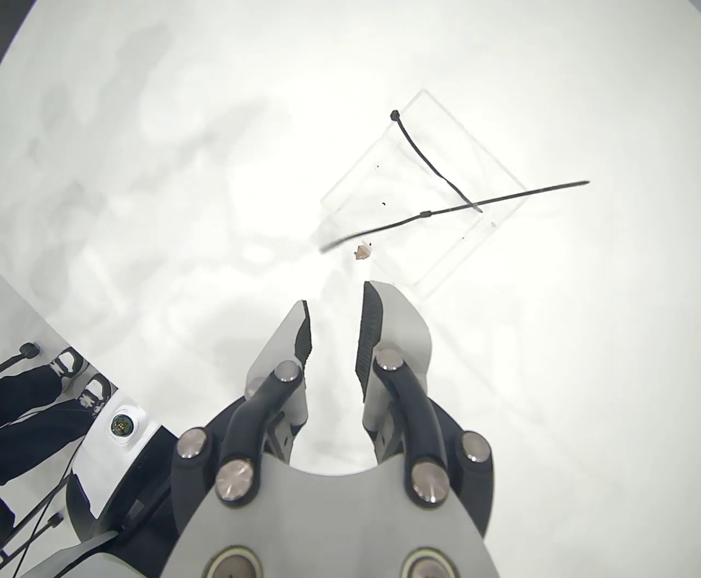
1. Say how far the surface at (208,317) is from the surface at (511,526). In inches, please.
About 13 inches, straight-line.
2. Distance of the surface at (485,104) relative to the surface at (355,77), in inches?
Straight line: 4 inches.
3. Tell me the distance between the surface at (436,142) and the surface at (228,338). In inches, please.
Around 9 inches.
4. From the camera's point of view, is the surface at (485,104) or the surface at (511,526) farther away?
The surface at (511,526), by depth.
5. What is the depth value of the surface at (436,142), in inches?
8 inches from the camera.
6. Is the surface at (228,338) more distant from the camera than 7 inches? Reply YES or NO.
YES
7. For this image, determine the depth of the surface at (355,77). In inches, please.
Around 8 inches.
